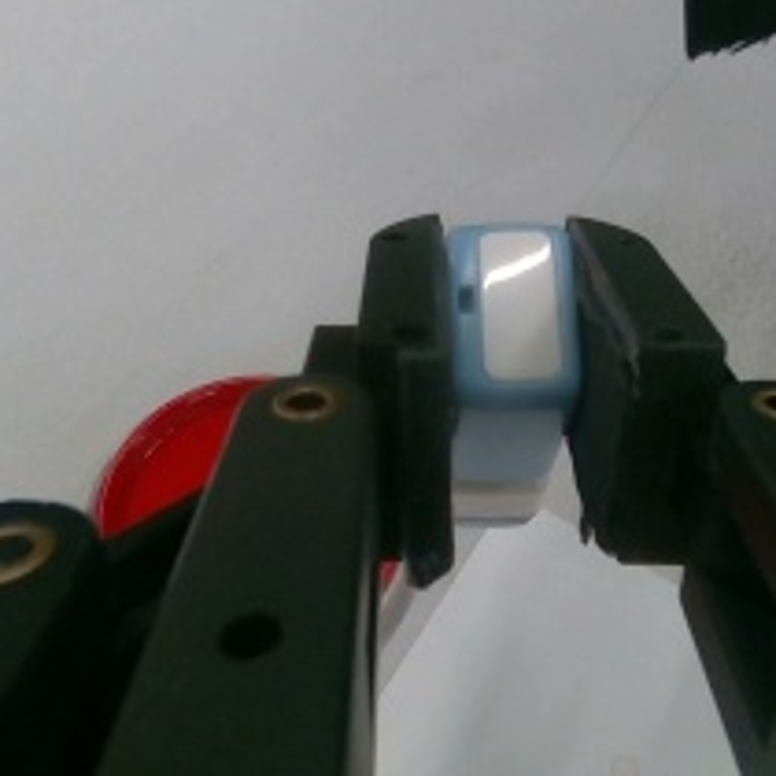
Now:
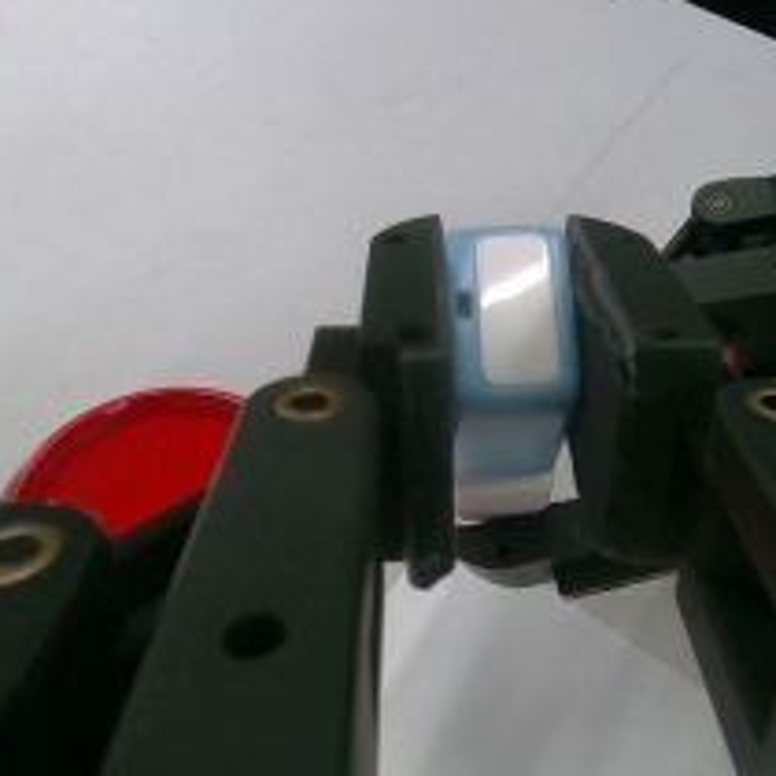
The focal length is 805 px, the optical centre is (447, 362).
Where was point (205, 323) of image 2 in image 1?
[268, 311]
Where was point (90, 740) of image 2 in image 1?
on the gripper
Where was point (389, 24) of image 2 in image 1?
[421, 0]
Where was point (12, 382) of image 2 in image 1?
[93, 378]
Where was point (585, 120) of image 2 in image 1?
[622, 86]
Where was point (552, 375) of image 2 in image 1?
moved
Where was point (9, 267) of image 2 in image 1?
[77, 267]
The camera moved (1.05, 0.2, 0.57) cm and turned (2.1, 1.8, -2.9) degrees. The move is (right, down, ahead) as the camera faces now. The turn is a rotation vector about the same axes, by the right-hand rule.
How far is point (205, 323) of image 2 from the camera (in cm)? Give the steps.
In image 1: (268, 311)
Lens distortion: small
With the camera's turn undone = (268, 311) rotated by (-2.1, -1.8, 2.9) degrees = (244, 331)
Parallax in x = 244 - 205 = 39 px
Pixels from centre = 244 - 447 = -203 px
Depth = (focal length * move right - pixels from centre * move ahead) / parallax = (805 * 1.05 - (-203) * 0.57) / 39 = (845.25 - (-115.71)) / 39 = 960.96 / 39 = 24.6 cm
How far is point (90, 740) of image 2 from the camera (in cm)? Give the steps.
In image 1: it moves with the camera, so can't triangulate
Depth ≈ 6.1 cm
